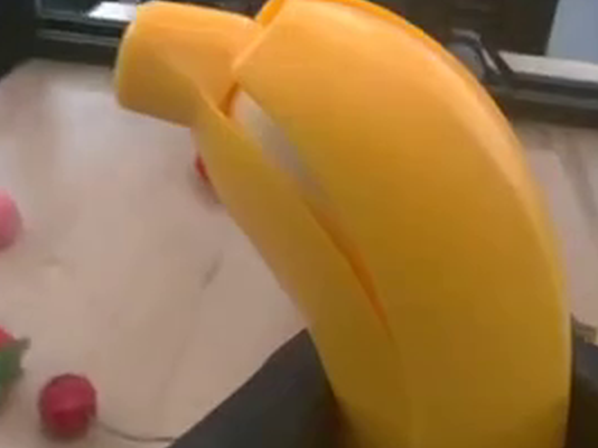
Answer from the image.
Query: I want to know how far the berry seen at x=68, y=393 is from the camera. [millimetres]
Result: Close to 303 millimetres.
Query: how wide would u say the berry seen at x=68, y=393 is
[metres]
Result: Maybe 0.022 metres.
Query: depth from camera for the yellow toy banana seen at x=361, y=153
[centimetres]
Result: 7.2 centimetres.
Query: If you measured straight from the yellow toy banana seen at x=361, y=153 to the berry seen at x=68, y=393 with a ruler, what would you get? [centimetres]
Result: That's roughly 27.1 centimetres.
